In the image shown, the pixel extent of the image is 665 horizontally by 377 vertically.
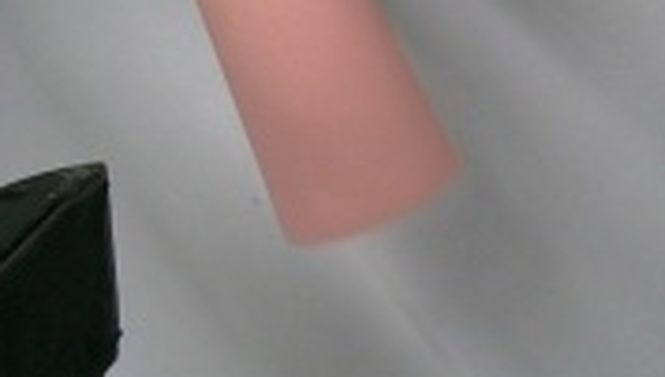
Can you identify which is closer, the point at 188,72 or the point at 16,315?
the point at 16,315

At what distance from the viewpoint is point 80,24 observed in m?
0.222

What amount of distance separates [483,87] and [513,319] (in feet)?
0.190

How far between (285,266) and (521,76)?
7.0 centimetres

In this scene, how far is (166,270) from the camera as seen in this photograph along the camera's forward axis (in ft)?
0.573

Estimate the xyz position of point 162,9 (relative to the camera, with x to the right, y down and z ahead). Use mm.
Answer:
(-45, -48, 219)

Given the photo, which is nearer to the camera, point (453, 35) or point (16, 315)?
point (16, 315)

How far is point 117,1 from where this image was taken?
0.224m

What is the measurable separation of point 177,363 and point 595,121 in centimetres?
10.1

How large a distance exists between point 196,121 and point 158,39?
0.104ft

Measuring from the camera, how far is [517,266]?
0.527 ft

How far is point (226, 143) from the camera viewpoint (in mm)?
191

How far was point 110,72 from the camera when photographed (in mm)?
210

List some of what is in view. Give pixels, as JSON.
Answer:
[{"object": "handle", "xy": [304, 39]}]

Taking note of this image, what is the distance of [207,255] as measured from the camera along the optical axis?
175mm

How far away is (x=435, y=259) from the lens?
0.540ft

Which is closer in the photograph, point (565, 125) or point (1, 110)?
point (565, 125)

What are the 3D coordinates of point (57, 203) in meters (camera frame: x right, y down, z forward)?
(-0.027, 0.001, 0.084)
